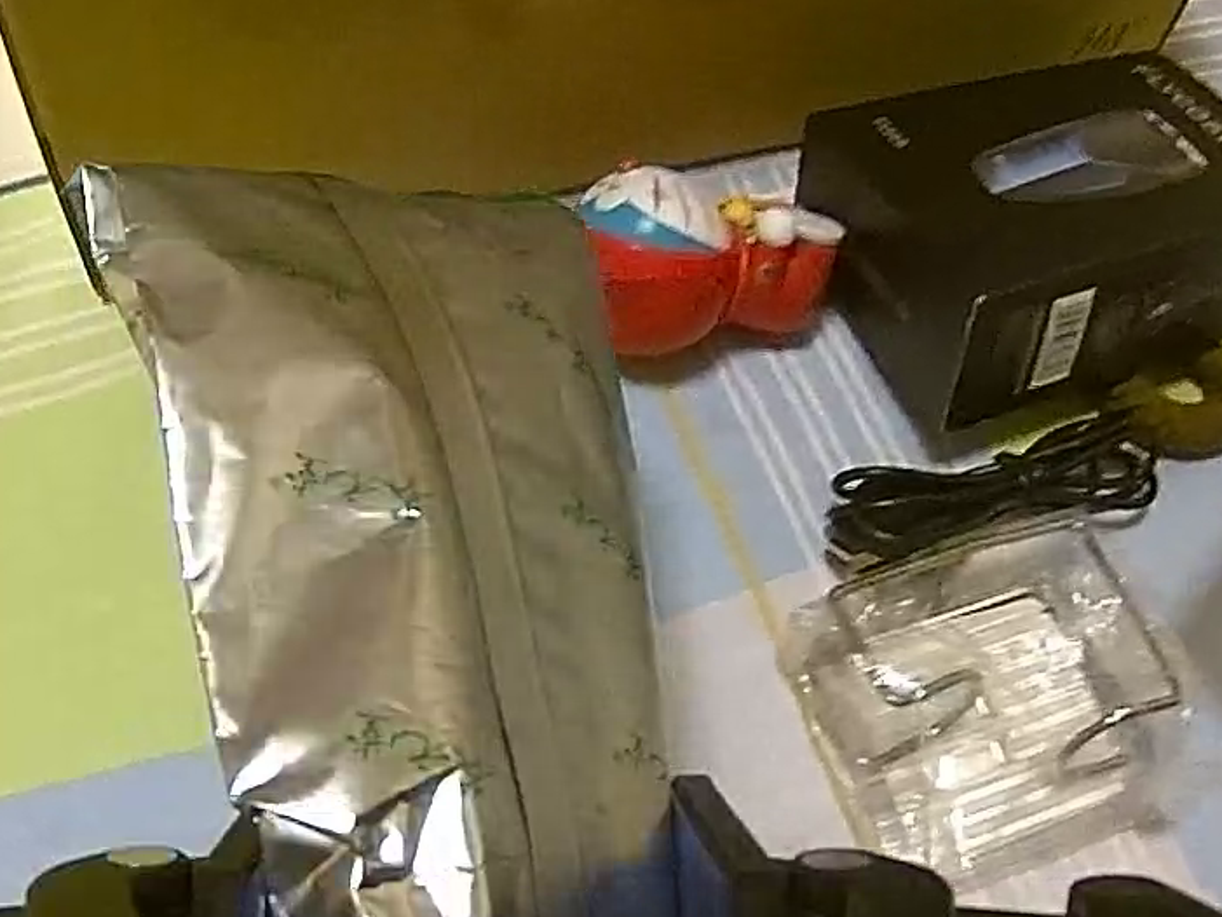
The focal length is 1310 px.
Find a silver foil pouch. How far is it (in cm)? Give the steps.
Position in the image: (379, 379)
Opposite edges: (208, 692), (650, 620)
Size in the image = sqrt((650 - 208)**2 + (692 - 620)**2) = 448 px
True size ~ 4.9 cm
Depth = focal length * true size / size in the image = 1310 * 4.9 / 448 = 14.3 cm
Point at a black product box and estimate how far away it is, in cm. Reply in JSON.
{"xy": [1097, 220], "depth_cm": 28.1}
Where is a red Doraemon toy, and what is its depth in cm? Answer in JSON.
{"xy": [680, 260], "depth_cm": 28.8}
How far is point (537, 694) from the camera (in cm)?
13.3
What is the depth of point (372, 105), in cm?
28.9
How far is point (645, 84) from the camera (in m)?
0.311
